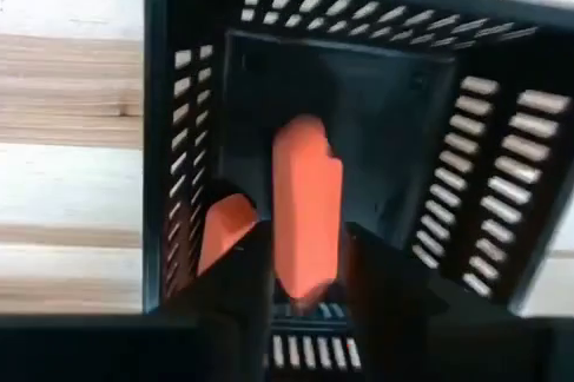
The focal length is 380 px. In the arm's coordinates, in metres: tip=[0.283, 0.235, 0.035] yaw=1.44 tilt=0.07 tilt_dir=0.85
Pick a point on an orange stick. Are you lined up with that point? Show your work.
Orange stick: pixel (305, 212)
Where the gripper would land: (308, 235)
Error right in the image ≈ -0.001 m
Error up in the image ≈ 0.006 m
Image right, in the arm's axes = (cos(yaw), sin(yaw)) = (cos(1.44), sin(1.44)) = (0.130, 0.991)
Image up, in the arm's axes = (-sin(yaw), cos(yaw)) = (-0.991, 0.130)
Move = error right × image right + error up × image up = -0.001 × (0.130, 0.991) + 0.006 × (-0.991, 0.130) = (-0.006, 0.000) m
Goal = tip + move = (0.283, 0.235) + (-0.006, 0.000) = (0.277, 0.235) m
Distance to move = √((-0.006)² + 0.000²) = 0.006 m
Lined up (within 0.02 m)? 0.006 < 0.02, so yes
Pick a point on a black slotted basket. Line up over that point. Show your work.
Black slotted basket: pixel (507, 145)
Where the gripper would land: (308, 235)
Error right in the image ≈ 0.061 m
Error up in the image ≈ 0.021 m
Image right, in the arm's axes = (cos(yaw), sin(yaw)) = (cos(1.44), sin(1.44)) = (0.130, 0.991)
Image up, in the arm's axes = (-sin(yaw), cos(yaw)) = (-0.991, 0.130)
Move = error right × image right + error up × image up = 0.061 × (0.130, 0.991) + 0.021 × (-0.991, 0.130) = (-0.013, 0.063) m
Goal = tip + move = (0.283, 0.235) + (-0.013, 0.063) = (0.270, 0.298) m
Distance to move = √((-0.013)² + 0.063²) = 0.064 m
Already lined up (within 0.02 m)? 0.064 ≥ 0.02, so no
